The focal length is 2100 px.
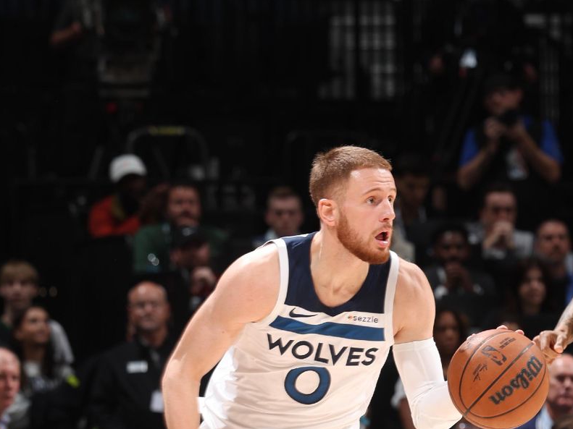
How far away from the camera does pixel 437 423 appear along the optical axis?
850cm

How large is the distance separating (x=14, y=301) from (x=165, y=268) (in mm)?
1213

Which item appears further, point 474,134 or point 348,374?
point 474,134

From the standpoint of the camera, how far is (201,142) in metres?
19.9

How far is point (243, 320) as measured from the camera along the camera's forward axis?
8.13 meters

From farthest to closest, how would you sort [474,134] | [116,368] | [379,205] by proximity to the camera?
[474,134] > [116,368] > [379,205]

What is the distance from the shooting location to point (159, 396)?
1483 centimetres

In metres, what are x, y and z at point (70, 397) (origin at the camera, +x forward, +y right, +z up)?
(15.40, -1.58, -1.34)

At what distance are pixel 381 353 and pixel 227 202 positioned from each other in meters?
11.2

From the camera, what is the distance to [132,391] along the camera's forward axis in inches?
591

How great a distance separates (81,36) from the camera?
19.2 m

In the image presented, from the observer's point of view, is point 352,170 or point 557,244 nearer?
point 352,170

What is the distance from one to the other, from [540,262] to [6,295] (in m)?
4.20

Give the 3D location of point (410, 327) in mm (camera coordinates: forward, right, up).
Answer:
(8438, 498, -454)

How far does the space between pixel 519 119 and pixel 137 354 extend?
4250 mm

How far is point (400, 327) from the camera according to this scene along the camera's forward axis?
8.43 meters

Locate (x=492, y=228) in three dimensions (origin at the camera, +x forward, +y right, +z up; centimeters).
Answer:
(1709, 167, -11)

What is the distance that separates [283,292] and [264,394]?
1.70 feet

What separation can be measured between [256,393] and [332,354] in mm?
416

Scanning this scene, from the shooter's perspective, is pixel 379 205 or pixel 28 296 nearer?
pixel 379 205

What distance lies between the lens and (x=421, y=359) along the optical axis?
8.48 meters

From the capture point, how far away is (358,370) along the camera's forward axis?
8367 millimetres

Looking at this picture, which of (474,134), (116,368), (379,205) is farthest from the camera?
(474,134)
